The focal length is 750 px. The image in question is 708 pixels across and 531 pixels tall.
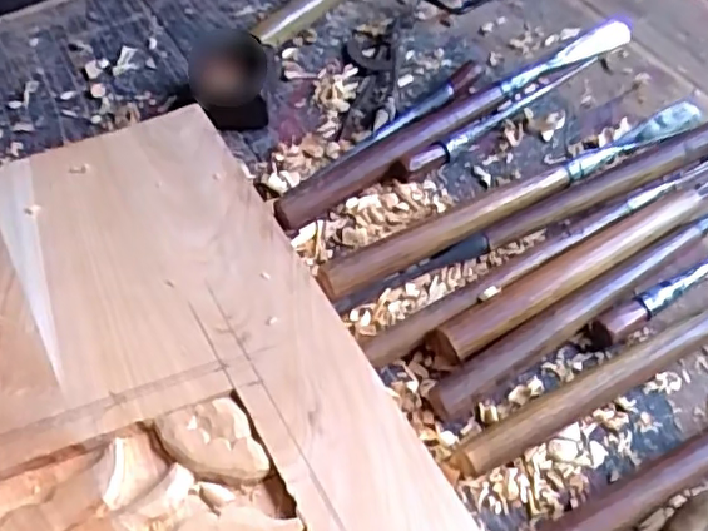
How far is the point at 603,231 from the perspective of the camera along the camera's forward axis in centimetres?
38.2

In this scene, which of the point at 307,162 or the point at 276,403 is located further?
the point at 307,162

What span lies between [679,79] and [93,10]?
40.6 centimetres

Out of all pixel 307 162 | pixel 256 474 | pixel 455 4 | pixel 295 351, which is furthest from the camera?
pixel 455 4

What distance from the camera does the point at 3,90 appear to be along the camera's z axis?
1.643 ft

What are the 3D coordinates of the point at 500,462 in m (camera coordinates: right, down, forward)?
(0.063, 0.084, 0.319)

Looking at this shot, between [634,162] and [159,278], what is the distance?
26.0 cm

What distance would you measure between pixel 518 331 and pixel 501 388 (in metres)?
0.028

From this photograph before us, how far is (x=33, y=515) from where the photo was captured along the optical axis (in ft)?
0.893

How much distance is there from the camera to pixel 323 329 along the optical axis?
30.8 centimetres

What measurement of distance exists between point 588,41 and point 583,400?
10.27 inches

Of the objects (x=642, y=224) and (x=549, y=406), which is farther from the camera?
(x=642, y=224)

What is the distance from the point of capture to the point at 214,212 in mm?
349

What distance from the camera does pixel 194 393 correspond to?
293 millimetres

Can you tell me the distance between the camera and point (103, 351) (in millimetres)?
310

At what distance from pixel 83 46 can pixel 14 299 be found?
0.861ft

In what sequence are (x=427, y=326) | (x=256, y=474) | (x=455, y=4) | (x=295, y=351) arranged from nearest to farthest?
(x=256, y=474), (x=295, y=351), (x=427, y=326), (x=455, y=4)

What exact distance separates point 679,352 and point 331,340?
0.164 meters

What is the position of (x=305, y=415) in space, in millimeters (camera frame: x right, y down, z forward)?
(-18, 56, 285)

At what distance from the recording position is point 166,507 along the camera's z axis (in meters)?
0.270

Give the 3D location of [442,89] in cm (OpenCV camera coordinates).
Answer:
(5.5, -10.8, 46.2)

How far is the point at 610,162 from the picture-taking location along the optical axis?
16.30 inches
